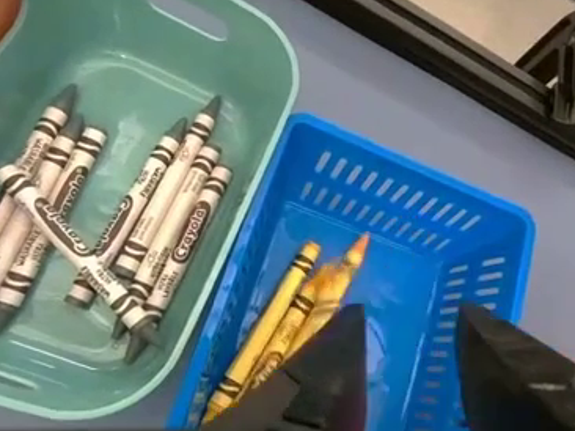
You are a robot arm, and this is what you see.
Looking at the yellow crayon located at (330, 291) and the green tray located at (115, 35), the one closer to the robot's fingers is the yellow crayon.
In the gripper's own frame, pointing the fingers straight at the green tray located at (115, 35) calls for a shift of 4.6 inches left and 2.5 inches up.
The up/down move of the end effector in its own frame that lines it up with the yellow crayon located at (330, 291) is 1.7 inches down.
